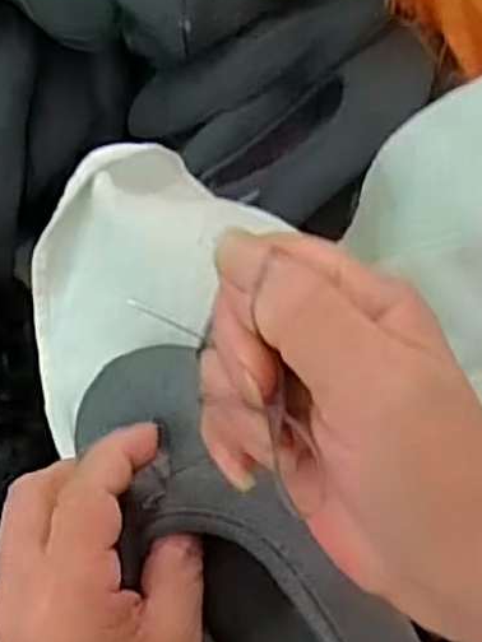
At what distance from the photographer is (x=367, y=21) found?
698 mm

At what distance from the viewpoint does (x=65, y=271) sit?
16.26 inches

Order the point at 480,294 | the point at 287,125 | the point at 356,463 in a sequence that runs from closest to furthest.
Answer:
the point at 356,463, the point at 480,294, the point at 287,125

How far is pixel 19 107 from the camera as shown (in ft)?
2.38

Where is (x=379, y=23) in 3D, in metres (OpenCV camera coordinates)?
(0.107, -0.225, 0.695)

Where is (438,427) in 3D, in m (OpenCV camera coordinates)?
(0.050, 0.027, 0.216)

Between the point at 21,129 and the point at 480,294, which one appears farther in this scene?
the point at 21,129

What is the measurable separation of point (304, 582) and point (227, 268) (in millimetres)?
144

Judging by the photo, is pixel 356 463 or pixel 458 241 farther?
pixel 458 241

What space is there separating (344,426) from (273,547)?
121 millimetres

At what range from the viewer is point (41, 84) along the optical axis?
2.467 feet

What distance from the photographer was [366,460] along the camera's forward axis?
0.22 m

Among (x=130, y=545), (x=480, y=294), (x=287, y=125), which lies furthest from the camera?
(x=287, y=125)

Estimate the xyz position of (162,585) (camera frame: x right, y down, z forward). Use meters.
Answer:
(-0.029, 0.098, 0.315)

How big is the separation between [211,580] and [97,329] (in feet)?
0.42

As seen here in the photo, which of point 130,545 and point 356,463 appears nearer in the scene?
point 356,463

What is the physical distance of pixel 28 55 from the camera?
0.72 metres

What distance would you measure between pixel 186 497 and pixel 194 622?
4.7cm

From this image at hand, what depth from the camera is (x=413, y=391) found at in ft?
0.70

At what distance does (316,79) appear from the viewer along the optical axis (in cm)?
71.3

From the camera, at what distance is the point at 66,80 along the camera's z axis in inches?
29.83

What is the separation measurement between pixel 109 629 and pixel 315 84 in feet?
1.72

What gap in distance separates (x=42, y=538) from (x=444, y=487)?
0.15 metres
